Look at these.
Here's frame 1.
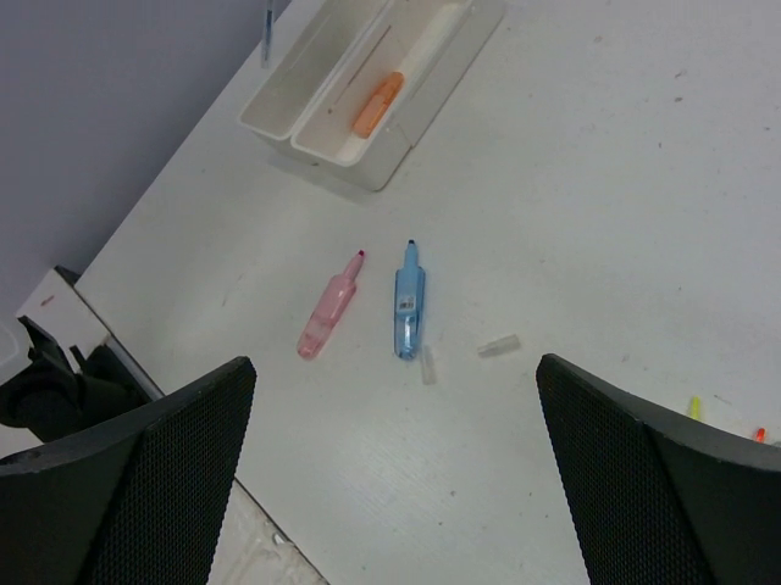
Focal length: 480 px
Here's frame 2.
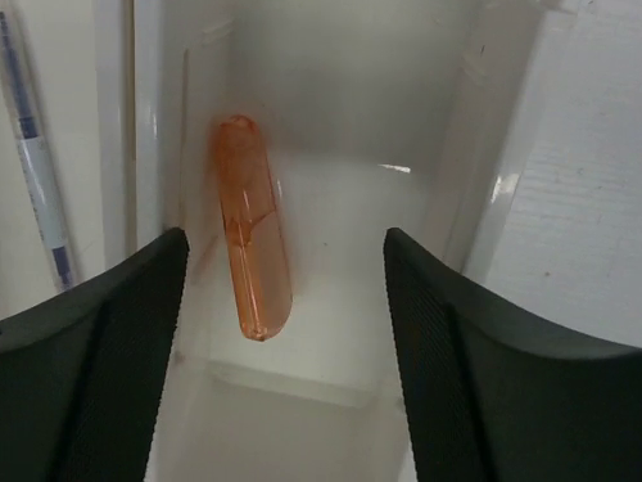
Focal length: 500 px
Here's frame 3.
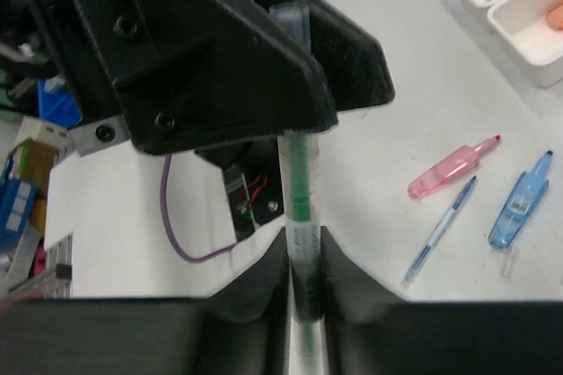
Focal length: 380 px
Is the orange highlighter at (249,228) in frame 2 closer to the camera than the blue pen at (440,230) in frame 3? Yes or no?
Yes.
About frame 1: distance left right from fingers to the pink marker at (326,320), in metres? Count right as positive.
-0.068
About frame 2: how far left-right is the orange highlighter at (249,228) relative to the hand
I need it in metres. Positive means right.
-0.013
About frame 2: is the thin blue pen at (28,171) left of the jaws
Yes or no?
Yes.
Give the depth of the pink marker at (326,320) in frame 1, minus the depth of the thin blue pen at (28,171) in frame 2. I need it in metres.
0.246
